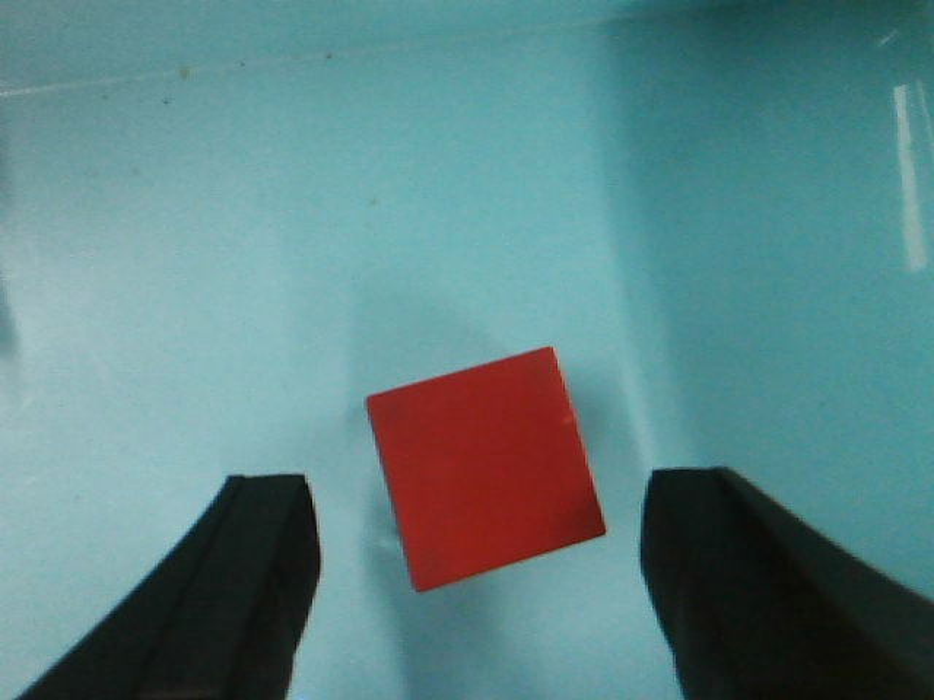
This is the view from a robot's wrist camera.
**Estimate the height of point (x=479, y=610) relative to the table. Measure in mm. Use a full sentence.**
Relative to the table, the height of point (x=479, y=610) is 0 mm.

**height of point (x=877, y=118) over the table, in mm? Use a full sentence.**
Measured up from the table, point (x=877, y=118) is at 0 mm.

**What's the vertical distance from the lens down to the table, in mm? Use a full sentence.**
The lens's height over the table is 169 mm.

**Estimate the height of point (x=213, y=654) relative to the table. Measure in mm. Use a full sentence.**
Measured up from the table, point (x=213, y=654) is at 89 mm.

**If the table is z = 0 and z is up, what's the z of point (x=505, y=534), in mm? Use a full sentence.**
Point (x=505, y=534) is 38 mm above the table.

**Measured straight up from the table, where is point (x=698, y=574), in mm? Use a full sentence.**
Point (x=698, y=574) is 81 mm above the table.

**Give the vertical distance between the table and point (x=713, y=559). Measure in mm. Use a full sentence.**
Relative to the table, the height of point (x=713, y=559) is 80 mm.

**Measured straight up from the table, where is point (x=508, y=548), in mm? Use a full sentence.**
Measured up from the table, point (x=508, y=548) is at 38 mm.

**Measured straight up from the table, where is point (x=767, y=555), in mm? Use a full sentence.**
Point (x=767, y=555) is 83 mm above the table.

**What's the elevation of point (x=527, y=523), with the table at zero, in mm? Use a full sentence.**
Relative to the table, the height of point (x=527, y=523) is 38 mm.

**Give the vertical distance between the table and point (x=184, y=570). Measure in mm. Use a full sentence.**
Point (x=184, y=570) is 75 mm above the table.

